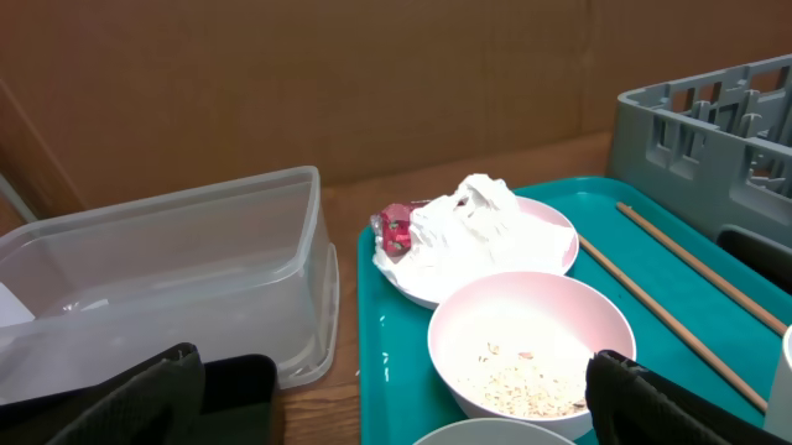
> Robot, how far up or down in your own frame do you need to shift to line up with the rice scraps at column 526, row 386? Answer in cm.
down 12.8
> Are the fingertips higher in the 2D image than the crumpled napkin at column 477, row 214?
no
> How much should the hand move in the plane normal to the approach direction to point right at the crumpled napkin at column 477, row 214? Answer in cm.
right 7.7, down 9.0
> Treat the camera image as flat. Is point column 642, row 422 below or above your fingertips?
below
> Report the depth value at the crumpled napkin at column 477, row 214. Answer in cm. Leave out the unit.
38.7
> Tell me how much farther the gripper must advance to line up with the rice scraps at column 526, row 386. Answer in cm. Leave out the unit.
10.8
